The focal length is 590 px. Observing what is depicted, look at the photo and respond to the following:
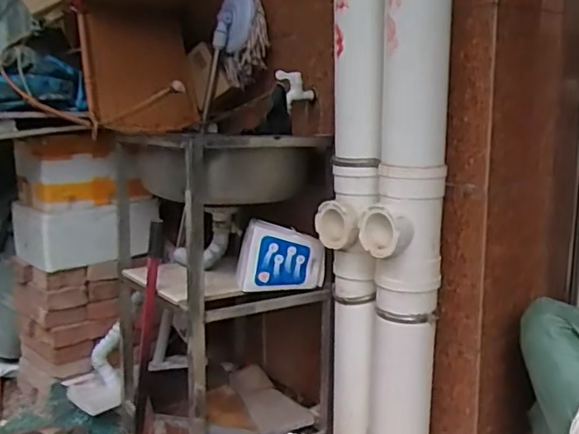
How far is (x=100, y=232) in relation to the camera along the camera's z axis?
1.52m

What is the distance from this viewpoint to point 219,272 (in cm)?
134.6

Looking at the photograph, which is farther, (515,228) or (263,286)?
(263,286)

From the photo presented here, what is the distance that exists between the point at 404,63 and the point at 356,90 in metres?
0.13

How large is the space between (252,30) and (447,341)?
0.81 meters

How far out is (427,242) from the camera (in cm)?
102.2

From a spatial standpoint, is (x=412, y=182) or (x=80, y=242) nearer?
(x=412, y=182)

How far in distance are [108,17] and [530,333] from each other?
42.88 inches

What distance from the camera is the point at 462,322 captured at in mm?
1094

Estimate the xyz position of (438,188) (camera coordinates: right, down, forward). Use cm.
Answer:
(26.1, -5.0, 103.7)

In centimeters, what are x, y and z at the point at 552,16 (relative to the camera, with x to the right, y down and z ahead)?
(48.1, -36.9, 109.0)

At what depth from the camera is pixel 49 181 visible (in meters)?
1.42

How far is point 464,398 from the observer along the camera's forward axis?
110.9cm

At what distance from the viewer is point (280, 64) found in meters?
1.40

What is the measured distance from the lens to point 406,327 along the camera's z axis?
3.460 feet

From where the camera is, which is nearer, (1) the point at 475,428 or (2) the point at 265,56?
(1) the point at 475,428

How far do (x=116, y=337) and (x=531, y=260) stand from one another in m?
0.97

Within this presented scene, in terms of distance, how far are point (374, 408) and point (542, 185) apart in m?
0.54

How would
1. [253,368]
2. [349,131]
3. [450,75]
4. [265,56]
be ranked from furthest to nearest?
[253,368]
[265,56]
[349,131]
[450,75]

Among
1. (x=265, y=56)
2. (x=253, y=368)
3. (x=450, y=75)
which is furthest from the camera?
(x=253, y=368)

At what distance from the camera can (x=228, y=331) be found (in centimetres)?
158.6

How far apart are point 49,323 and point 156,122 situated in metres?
0.57

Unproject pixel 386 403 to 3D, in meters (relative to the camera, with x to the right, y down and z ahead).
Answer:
(0.182, 0.352, 1.118)
